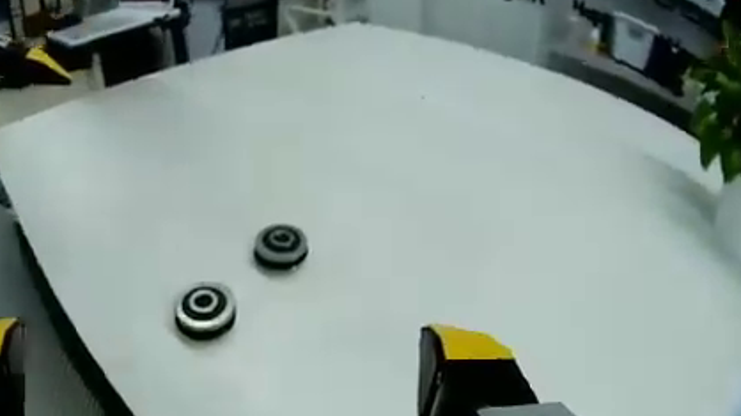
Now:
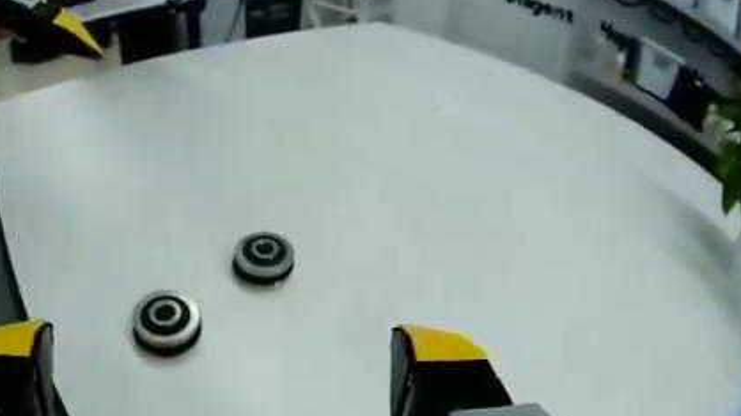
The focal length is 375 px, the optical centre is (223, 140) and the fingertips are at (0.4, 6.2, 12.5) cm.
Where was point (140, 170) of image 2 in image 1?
[154, 179]
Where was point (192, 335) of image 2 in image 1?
[228, 319]
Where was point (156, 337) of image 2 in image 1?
[197, 323]
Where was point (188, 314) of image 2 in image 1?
[224, 301]
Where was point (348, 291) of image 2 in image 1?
[359, 270]
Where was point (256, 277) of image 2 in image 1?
[275, 263]
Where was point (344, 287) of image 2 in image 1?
[356, 268]
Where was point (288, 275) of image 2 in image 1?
[303, 259]
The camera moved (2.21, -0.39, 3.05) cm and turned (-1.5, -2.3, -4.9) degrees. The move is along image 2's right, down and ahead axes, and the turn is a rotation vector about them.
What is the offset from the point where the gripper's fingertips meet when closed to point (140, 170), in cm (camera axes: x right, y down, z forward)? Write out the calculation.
Same point in image 1: (154, 179)
Lens distortion: small
With the camera's turn undone = (154, 179) rotated by (1.5, 2.3, 4.9) degrees = (167, 164)
Shift in x = 167 − 140 = 27 px
Pixels from centre = 167 − 223 = -56 px
Depth = (focal length × move right − pixels from centre × move ahead) / shift = (375 × 2.21 − (-56) × 3.05) / 27 = (828.75 − (-170.8)) / 27 = 999.55 / 27 = 37.0 cm
Right of the camera = (x − centre x) × depth / focal length = (140 − 223) × 37.0 / 375 = -8.2 cm
Down from the camera = (y − centre y) × depth / focal length = (170 − 140) × 37.0 / 375 = 3.0 cm
Offset = (right, down, depth) − fingertips = (-8.2, 3.0, 37.0) − (0.4, 6.2, 12.5) = (-8.6, -3.2, 24.5) cm
If I closed now, would that point be between the fingertips? no
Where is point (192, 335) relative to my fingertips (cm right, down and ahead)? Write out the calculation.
Same point in image 1: (228, 319)
Lens distortion: too large to triangulate
Depth ≈ 20.1 cm
Right of the camera ≈ -1.9 cm
Down from the camera ≈ 11.6 cm
Offset = (right, down, depth) − fingertips = (-1.9, 11.6, 20.1) − (0.4, 6.2, 12.5) = (-2.3, 5.4, 7.6) cm
If I closed now, would that point be between the fingertips? no
